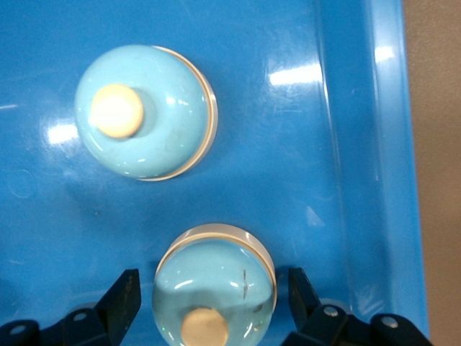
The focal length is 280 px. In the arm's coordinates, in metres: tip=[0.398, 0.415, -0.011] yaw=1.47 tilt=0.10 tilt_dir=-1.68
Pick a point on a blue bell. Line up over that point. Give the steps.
Blue bell: at (213, 288)
Going straight down, the gripper lands at: (213, 275)
Error right in the image: about 0.007 m
Error up in the image: about 0.017 m (measured in the arm's xy plane; from this camera angle, the point appears below the landing spot)
Image right, in the arm's axes = (cos(yaw), sin(yaw)) = (cos(1.47), sin(1.47)) = (0.101, 0.995)
Image up, in the arm's axes = (-sin(yaw), cos(yaw)) = (-0.995, 0.101)
Move = error right * image right + error up * image up = 0.007 * (0.101, 0.995) + 0.017 * (-0.995, 0.101) = (-0.016, 0.009) m
Target = tip + move = (0.398, 0.415) + (-0.016, 0.009) = (0.382, 0.424) m
Length of the move = sqrt((-0.016)^2 + 0.009^2) = 0.018 m
Lined up already (within 0.02 m)? 0.018 < 0.02, so yes
